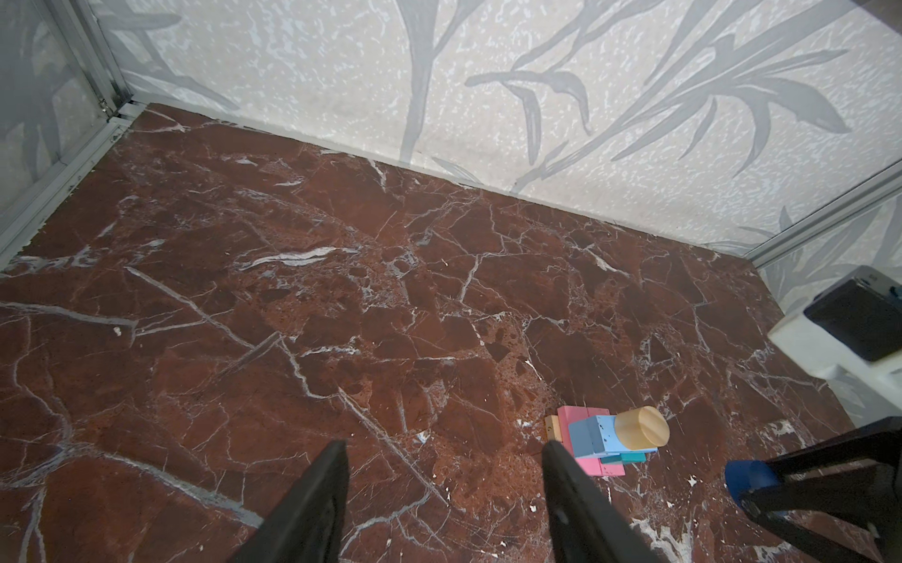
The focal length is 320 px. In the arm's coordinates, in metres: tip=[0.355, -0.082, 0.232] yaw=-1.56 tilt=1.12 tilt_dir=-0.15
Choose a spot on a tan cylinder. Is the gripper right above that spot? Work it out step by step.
Tan cylinder: at (640, 425)
Going straight down, the gripper lands at: (361, 505)
Gap right in the picture ≈ 0.211 m
Gap up in the picture ≈ 0.050 m
Picture right, in the arm's axes = (cos(yaw), sin(yaw)) = (cos(-1.56), sin(-1.56)) = (0.011, -1.000)
Picture up, in the arm's axes = (-sin(yaw), cos(yaw)) = (1.000, 0.011)
Move = gap right × picture right + gap up × picture up = 0.211 × (0.011, -1.000) + 0.050 × (1.000, 0.011) = (0.052, -0.210) m
Target = tip + move = (0.355, -0.082) + (0.052, -0.210) = (0.407, -0.292) m
Length of the move = √(0.052² + (-0.210)²) = 0.216 m
Lined up (within 0.02 m)? 0.216 ≥ 0.02, so no
